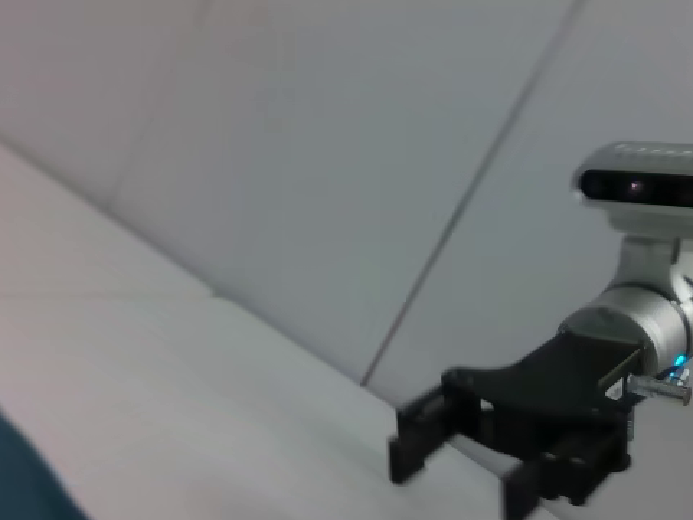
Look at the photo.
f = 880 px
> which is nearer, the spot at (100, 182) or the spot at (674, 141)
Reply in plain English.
the spot at (674, 141)
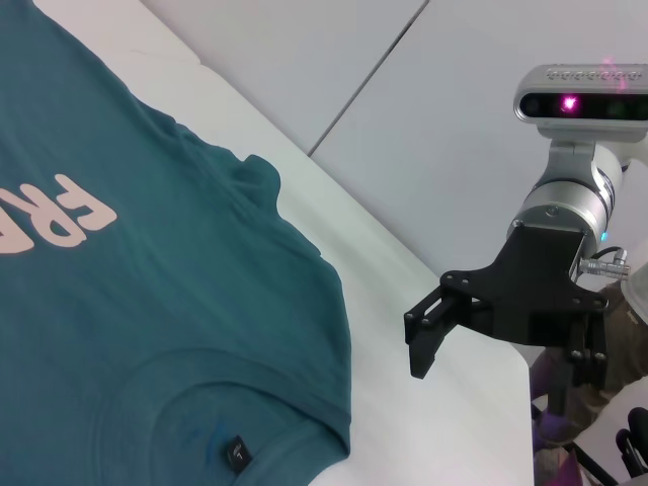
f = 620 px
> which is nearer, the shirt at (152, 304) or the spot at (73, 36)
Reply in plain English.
the shirt at (152, 304)
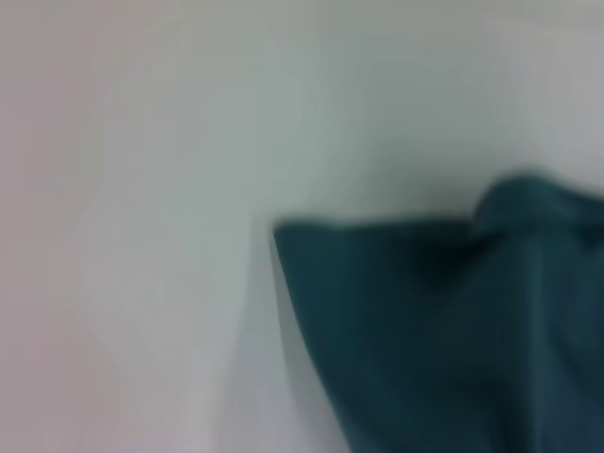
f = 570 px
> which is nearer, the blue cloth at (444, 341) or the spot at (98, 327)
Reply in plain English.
the spot at (98, 327)
